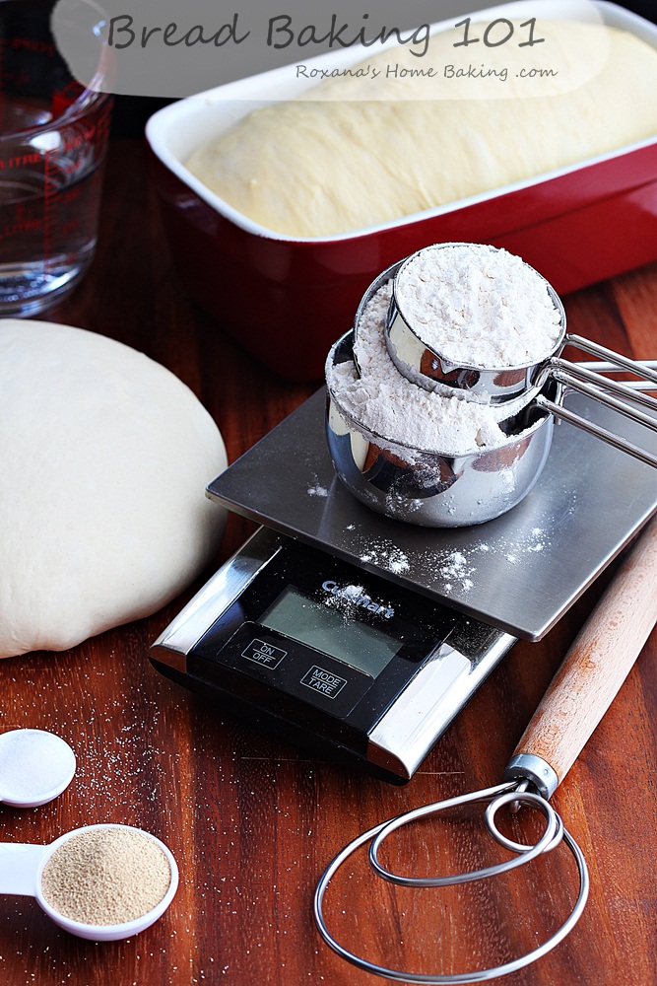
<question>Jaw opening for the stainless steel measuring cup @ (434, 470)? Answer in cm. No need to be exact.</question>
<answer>8</answer>
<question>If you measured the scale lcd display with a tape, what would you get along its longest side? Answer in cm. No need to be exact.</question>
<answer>5</answer>
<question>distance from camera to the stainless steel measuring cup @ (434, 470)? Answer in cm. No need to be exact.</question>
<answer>55</answer>
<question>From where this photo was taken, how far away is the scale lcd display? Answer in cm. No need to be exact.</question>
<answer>56</answer>
